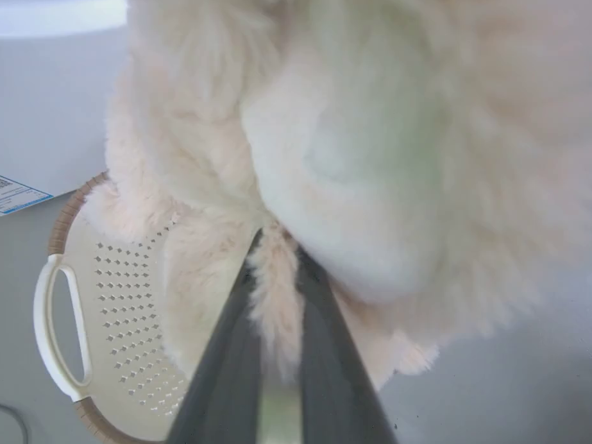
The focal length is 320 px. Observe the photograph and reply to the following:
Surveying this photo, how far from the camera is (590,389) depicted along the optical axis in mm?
361

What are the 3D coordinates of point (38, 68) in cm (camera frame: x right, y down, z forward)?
(-19.0, -11.3, 21.7)

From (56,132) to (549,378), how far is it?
59.8 centimetres

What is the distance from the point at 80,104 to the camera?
0.26 m

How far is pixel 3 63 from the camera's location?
20.3 cm

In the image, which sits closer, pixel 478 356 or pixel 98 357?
pixel 98 357

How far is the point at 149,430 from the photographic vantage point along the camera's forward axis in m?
0.25

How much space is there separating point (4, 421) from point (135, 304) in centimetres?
24.4

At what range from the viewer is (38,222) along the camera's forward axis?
42.0 cm

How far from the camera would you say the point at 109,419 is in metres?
0.24

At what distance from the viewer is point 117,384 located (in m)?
0.28

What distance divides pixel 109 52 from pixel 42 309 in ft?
0.66

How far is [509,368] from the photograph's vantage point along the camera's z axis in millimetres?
372

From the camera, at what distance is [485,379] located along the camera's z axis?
1.211ft

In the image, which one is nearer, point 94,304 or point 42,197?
point 94,304

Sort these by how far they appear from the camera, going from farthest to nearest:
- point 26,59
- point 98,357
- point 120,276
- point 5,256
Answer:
point 5,256
point 120,276
point 98,357
point 26,59

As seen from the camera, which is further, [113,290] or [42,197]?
[42,197]

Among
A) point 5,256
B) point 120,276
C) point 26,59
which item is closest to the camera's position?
point 26,59

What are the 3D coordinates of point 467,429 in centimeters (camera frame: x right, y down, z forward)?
(19.5, 23.7, 35.5)

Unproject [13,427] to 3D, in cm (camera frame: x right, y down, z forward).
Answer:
(-35.0, 25.5, 36.0)

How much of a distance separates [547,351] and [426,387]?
156 millimetres

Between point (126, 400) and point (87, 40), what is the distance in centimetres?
29.4

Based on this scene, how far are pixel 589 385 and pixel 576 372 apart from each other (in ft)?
0.07
